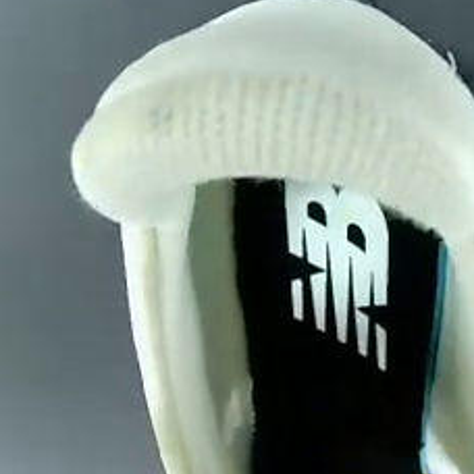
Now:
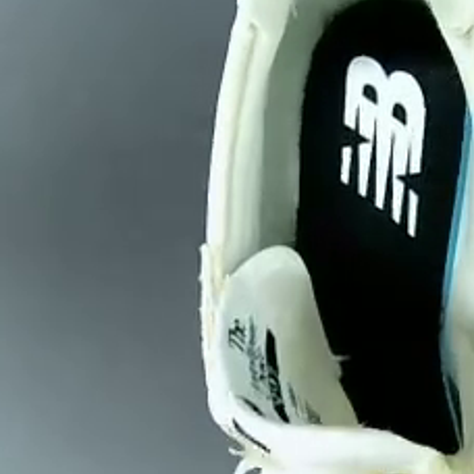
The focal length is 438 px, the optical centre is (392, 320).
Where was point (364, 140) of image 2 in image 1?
[316, 269]
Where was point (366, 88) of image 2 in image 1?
[312, 206]
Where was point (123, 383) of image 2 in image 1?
out of view
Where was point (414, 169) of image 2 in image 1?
[379, 300]
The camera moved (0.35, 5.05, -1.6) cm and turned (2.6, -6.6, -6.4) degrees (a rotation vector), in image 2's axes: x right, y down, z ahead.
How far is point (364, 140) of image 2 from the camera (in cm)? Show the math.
Match in image 1: (316, 269)
Lens distortion: too large to triangulate
Estimated depth ≈ 13.7 cm
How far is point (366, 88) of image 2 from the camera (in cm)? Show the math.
Match in image 1: (312, 206)
Lens distortion: too large to triangulate
Estimated depth ≈ 13.1 cm
